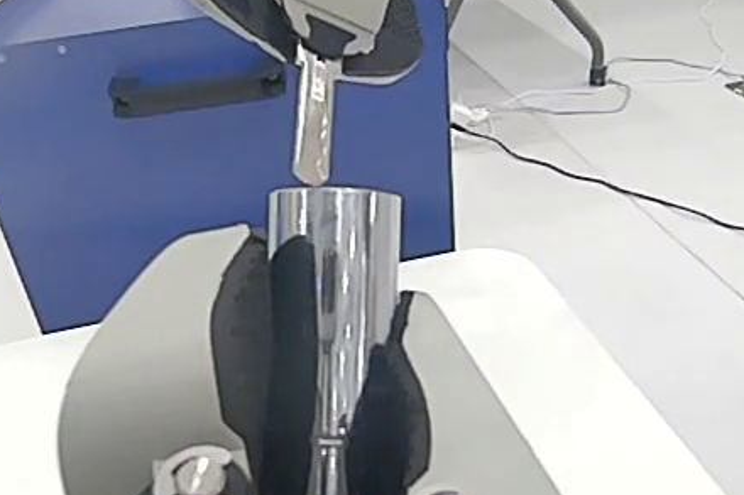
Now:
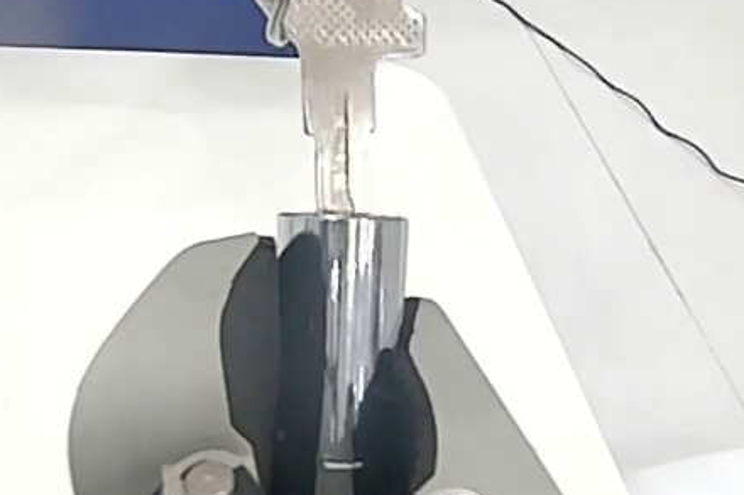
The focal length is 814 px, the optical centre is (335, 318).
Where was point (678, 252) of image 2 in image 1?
out of view
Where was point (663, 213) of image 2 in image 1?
out of view
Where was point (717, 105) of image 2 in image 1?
out of view
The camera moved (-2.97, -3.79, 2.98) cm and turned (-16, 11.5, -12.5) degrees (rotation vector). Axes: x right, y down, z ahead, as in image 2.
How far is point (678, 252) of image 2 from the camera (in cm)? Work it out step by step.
Match in image 1: out of view, so can't triangulate
Depth ≈ 152.7 cm
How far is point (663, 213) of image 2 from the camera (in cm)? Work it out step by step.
Match in image 1: out of view, so can't triangulate
Depth ≈ 159.1 cm
